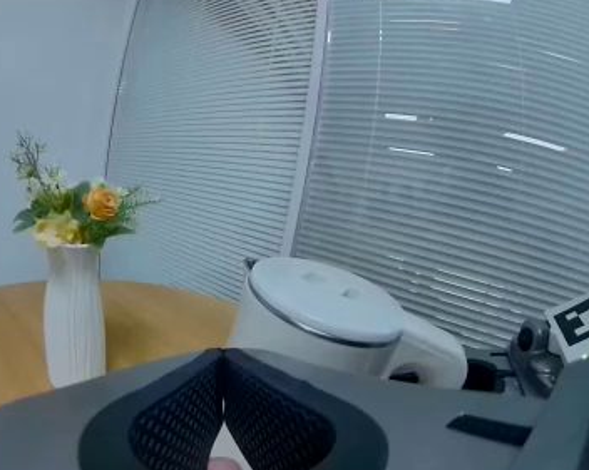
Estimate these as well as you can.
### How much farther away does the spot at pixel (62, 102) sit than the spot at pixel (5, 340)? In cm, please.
57.8

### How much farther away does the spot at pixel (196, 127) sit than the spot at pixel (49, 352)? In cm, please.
62.2

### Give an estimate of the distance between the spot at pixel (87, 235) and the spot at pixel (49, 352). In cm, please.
19.0

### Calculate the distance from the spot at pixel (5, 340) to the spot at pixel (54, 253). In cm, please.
28.1

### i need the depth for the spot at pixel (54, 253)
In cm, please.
20.7

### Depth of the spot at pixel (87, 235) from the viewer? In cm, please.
23.2

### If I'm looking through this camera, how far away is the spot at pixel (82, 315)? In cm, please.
23.7

